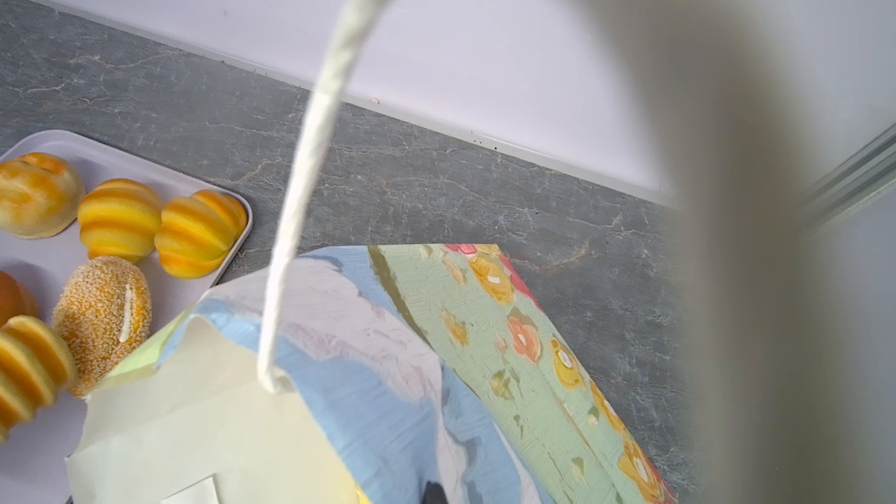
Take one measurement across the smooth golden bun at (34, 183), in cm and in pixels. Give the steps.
Physical size ~ 7.9 cm
Edge pixels: (17, 237), (45, 153)
Size in the image = sqrt((45 - 17)**2 + (237 - 153)**2) = 89 px
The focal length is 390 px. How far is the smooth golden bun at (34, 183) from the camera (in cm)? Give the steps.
Depth = focal length * physical size / size in the image = 390 * 7.9 / 89 = 34.6 cm
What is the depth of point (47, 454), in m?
0.300
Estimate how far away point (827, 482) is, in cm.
36.8
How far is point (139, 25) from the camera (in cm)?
54.9
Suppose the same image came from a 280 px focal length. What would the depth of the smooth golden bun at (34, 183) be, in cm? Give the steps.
Depth = focal length * physical size / size in the image = 280 * 7.9 / 89 = 24.9 cm
